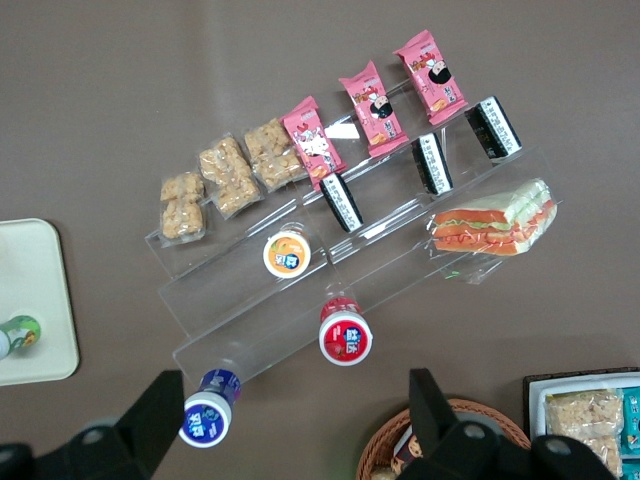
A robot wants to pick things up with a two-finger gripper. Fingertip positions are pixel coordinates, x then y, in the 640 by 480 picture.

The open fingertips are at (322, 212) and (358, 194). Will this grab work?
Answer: Yes

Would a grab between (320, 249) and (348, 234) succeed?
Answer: No

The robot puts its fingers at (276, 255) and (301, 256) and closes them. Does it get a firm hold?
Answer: No

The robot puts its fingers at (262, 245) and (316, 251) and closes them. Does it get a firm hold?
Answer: Yes

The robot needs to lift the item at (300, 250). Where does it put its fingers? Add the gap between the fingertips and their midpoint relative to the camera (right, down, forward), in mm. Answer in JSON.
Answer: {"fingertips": [[264, 233], [314, 269]], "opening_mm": 76, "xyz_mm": [-44, 13, 481]}

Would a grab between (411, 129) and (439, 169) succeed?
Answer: No

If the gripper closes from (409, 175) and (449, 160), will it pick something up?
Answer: Yes

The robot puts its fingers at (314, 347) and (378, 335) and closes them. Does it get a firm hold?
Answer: Yes

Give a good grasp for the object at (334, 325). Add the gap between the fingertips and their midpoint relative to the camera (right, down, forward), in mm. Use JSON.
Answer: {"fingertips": [[311, 336], [377, 325]], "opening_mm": 75, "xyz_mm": [22, 101, 429]}

